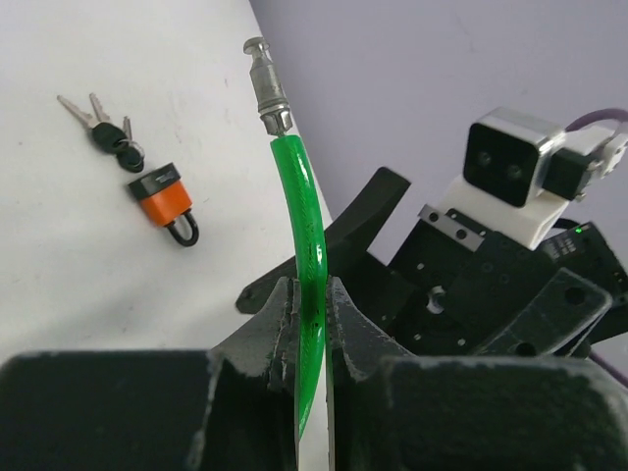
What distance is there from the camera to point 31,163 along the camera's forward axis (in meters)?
0.253

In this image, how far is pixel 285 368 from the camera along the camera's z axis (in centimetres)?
8.3

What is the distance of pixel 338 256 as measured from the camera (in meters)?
0.217

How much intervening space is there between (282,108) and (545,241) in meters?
0.206

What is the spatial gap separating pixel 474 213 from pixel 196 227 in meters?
0.240

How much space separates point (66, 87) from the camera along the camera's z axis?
0.293 metres

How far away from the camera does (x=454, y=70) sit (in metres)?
0.574

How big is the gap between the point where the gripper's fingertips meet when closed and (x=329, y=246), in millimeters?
62

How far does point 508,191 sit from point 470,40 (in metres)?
0.457

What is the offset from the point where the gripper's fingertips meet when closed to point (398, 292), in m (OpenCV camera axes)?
(0.048, 0.013, 0.072)

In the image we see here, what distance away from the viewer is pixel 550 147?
185mm

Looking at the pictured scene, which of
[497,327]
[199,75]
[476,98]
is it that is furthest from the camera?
[476,98]

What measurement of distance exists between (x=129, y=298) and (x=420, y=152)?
1.603ft

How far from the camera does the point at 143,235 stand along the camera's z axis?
31.2 centimetres

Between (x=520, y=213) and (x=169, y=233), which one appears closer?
(x=520, y=213)

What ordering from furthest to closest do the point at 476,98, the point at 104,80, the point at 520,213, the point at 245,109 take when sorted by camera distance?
the point at 476,98 → the point at 245,109 → the point at 104,80 → the point at 520,213

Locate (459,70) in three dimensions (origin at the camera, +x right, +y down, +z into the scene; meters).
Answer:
(0.217, -0.253, 0.571)

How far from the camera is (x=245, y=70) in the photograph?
0.551 metres

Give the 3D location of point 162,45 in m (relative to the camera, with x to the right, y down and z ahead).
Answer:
(-0.162, -0.207, 0.407)

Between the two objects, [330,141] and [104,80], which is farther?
[330,141]

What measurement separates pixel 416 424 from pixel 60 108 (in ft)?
1.114

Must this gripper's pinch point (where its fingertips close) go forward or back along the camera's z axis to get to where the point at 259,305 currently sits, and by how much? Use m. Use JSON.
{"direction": "forward", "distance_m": 0.041}

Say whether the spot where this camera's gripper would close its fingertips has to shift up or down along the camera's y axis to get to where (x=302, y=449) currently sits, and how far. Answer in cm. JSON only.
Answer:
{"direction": "down", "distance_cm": 20.1}

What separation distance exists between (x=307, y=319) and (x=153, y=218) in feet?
0.732

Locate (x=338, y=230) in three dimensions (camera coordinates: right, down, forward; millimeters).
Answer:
(13, -5, 219)

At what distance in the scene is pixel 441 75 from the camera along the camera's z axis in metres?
0.583

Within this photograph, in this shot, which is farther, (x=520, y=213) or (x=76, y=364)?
(x=520, y=213)
